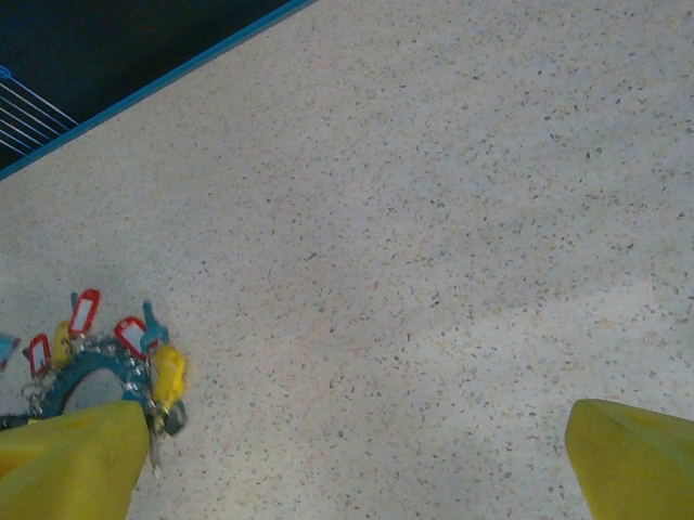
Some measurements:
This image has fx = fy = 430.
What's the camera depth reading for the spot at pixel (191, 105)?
45.9 cm

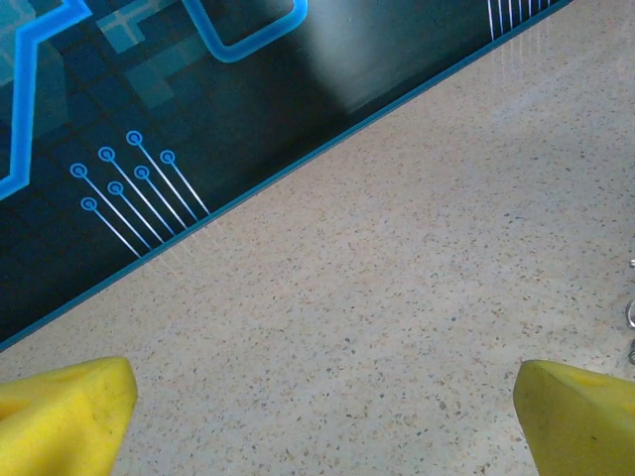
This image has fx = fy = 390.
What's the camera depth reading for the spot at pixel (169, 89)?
44.4 cm

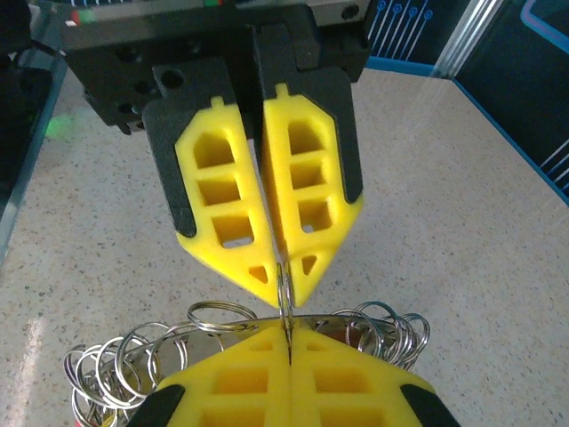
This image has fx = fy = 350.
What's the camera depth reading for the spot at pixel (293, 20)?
10.0 cm

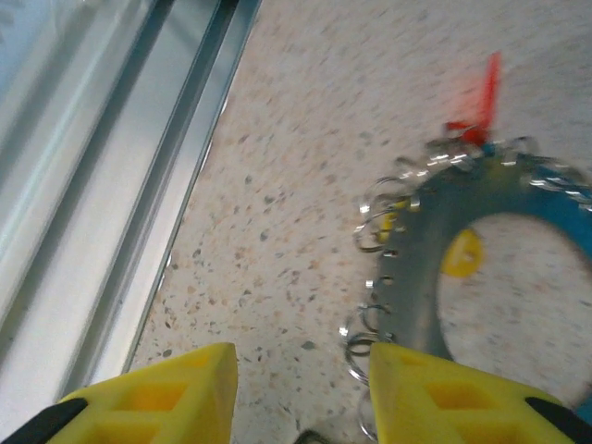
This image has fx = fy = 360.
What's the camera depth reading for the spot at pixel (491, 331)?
15.5 cm

